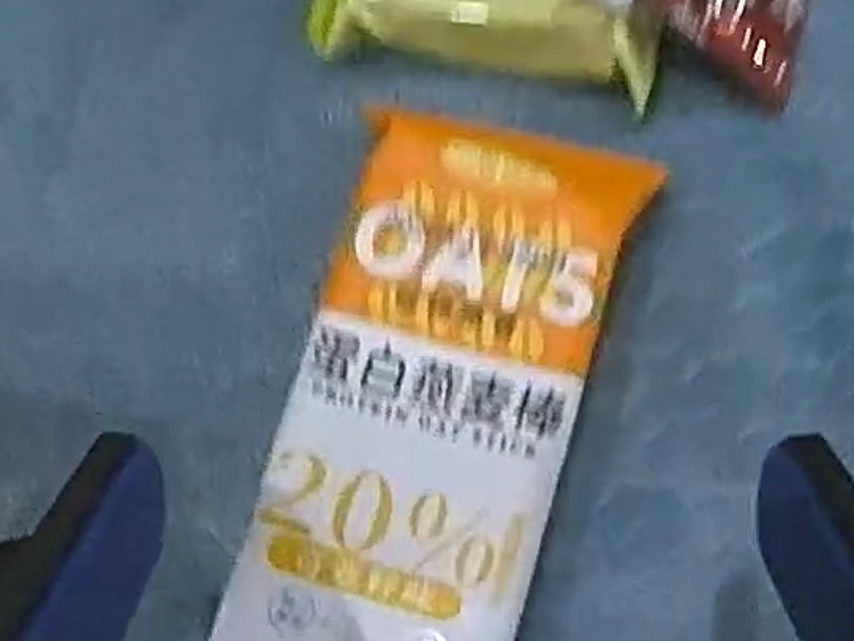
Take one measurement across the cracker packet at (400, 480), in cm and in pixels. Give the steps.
True size ≈ 4.2 cm
Edge pixels: (272, 446), (545, 519)
Size in pixels = √((545 − 272)² + (519 − 446)²) = 283 px
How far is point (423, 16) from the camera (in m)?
0.178
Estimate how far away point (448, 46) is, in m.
0.181
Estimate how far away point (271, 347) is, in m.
0.167
